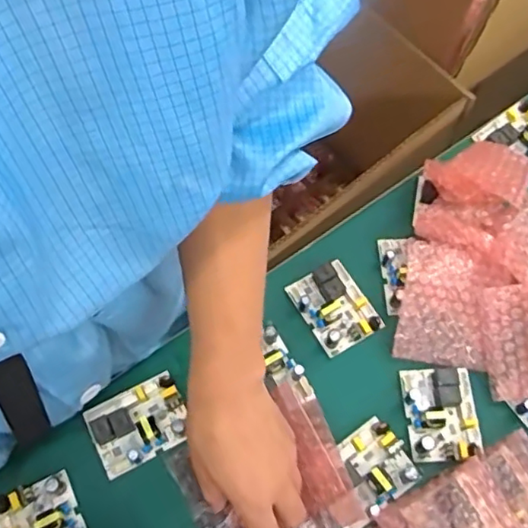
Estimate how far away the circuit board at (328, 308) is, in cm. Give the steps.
Edges: (311, 272), (358, 343)
Real size: about 7.9 cm
Size in the image = sqrt((358 - 311)^2 + (343 - 272)^2) = 85 px
Focal length: about 600 px
Distance = focal length * real size / size in the image = 600 * 7.9 / 85 = 55.8 cm
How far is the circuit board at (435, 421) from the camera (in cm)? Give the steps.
Edges: (433, 368), (449, 461)
Real size: about 8.1 cm
Size in the image = sqrt((449 - 433)^2 + (461 - 368)^2) = 94 px
Distance = focal length * real size / size in the image = 600 * 8.1 / 94 = 51.7 cm
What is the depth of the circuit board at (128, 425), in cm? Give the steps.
Edges: (94, 446), (184, 400)
Real size: about 8.6 cm
Size in the image = sqrt((184 - 94)^2 + (446 - 400)^2) = 101 px
Distance = focal length * real size / size in the image = 600 * 8.6 / 101 = 51.1 cm
